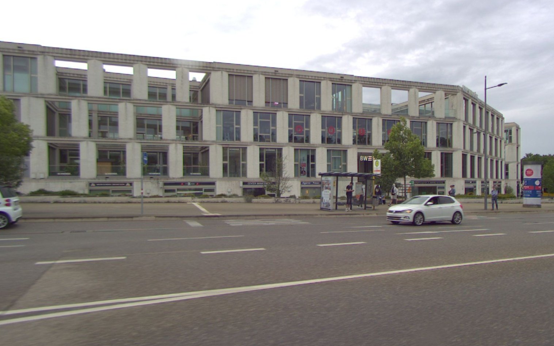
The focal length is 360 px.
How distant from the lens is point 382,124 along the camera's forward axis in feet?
152

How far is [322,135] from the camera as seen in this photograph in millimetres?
44433

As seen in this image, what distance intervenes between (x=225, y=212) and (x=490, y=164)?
62.1 meters

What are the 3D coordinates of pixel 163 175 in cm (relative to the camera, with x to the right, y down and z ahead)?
(-1207, 23, 3920)

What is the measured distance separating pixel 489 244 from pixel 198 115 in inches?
1677

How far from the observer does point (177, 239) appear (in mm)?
10261

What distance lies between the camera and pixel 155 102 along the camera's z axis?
128 feet

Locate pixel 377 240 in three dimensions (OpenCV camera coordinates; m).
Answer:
(2.83, 1.83, 9.94)

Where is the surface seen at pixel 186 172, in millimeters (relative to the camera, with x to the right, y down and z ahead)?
(-9921, -41, 40172)

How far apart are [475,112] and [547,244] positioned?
54637 mm

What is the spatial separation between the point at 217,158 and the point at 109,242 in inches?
1216

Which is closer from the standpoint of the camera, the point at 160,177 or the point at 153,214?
the point at 153,214

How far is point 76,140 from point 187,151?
14.3m

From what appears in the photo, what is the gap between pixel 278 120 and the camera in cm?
4255

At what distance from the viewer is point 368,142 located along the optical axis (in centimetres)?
4624

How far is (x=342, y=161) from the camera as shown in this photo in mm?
45045

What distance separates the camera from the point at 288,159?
1683 inches

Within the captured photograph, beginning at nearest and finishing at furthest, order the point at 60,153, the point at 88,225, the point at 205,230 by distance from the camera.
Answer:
the point at 205,230, the point at 88,225, the point at 60,153

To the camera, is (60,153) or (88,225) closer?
(88,225)

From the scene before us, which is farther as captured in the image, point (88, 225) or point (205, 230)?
point (88, 225)

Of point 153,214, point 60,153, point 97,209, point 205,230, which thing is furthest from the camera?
point 60,153

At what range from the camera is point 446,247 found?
857 centimetres

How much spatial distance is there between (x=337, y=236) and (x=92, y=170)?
3331 centimetres
